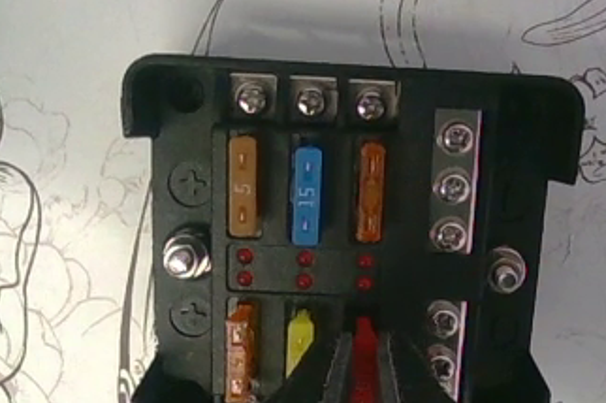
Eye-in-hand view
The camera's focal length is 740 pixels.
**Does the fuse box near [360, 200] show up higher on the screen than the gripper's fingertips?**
Yes.

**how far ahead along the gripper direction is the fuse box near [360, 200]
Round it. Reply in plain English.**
Along the tool axis, the fuse box sits beyond the tool tip by 1 inch.

